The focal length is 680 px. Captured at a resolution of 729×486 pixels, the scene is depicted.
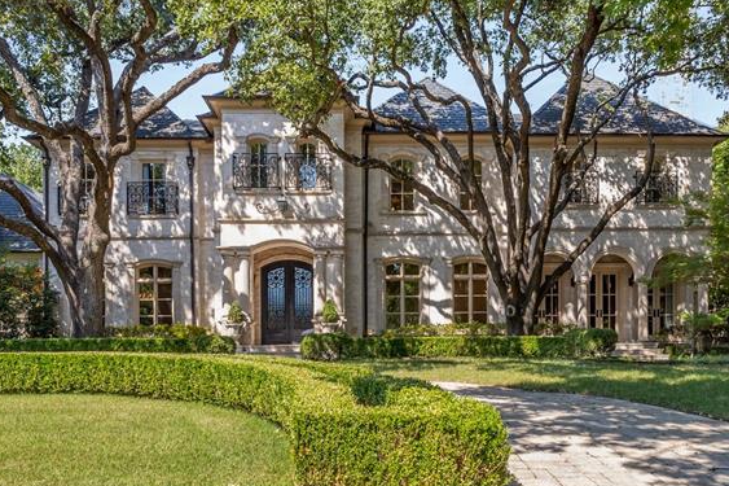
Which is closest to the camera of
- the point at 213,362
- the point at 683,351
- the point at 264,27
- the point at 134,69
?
the point at 213,362

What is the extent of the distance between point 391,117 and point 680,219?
970 cm

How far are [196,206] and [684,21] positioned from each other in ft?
52.7

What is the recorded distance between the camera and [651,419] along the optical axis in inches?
351

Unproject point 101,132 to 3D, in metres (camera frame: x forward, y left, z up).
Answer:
(16.64, 6.47, 2.74)

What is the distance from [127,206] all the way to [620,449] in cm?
1759

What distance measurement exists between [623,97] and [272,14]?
10783 mm

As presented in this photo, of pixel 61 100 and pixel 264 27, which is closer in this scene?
pixel 264 27

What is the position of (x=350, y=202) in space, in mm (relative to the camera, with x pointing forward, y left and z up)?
(21087, 433, 1295)

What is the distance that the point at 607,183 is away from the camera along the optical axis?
69.3ft

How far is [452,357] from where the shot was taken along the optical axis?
17.3 m

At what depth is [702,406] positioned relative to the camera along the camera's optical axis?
949 cm

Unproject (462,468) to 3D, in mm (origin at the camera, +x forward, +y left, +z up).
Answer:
(5330, -759, -1712)

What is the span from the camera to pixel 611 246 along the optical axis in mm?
21043

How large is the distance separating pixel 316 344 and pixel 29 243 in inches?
507

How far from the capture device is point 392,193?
2144 centimetres

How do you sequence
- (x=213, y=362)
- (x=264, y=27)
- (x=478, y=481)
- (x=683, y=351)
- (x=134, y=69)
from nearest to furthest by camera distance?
(x=478, y=481)
(x=213, y=362)
(x=264, y=27)
(x=134, y=69)
(x=683, y=351)

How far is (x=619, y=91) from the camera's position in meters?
18.9

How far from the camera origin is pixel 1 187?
16422 mm

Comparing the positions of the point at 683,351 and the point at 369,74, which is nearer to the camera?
the point at 369,74

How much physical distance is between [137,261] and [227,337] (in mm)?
4685

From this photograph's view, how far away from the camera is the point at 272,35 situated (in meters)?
12.5

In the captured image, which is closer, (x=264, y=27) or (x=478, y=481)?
(x=478, y=481)
